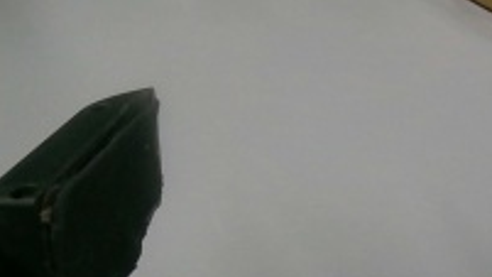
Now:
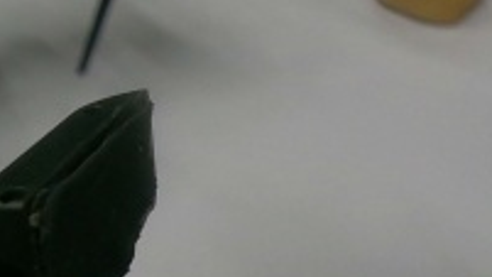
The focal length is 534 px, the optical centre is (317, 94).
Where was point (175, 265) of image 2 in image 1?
[188, 192]
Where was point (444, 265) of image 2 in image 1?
[475, 253]
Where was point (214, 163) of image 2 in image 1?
[252, 105]
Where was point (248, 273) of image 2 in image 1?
[261, 215]
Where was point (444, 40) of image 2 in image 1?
out of view
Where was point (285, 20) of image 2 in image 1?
out of view
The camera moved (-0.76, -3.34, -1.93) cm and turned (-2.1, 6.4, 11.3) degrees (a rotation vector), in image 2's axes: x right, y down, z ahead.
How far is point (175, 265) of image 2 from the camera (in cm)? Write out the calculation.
Match in image 1: (188, 192)
Lens distortion: small
With the camera's turn undone = (188, 192) rotated by (2.1, -6.4, -11.3) degrees = (145, 205)
Disparity in y = 205 - 265 = -60 px
Pixels from centre = 205 - 94 = 111 px
Depth = (focal length · move down - pixels from centre · move ahead) / disparity = (534 · (-3.34) - 111 · (-1.93)) / (-60) = (-1783.56 - (-214.23)) / (-60) = -1569.33 / (-60) = 26.2 cm
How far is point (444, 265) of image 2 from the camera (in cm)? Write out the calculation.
Match in image 1: (475, 253)
Lens distortion: small
With the camera's turn undone = (475, 253) rotated by (2.1, -6.4, -11.3) degrees = (436, 201)
Disparity in y = 201 - 265 = -64 px
Pixels from centre = 201 - 94 = 107 px
Depth = (focal length · move down - pixels from centre · move ahead) / disparity = (534 · (-3.34) - 107 · (-1.93)) / (-64) = (-1783.56 - (-206.51)) / (-64) = -1577.05 / (-64) = 24.6 cm
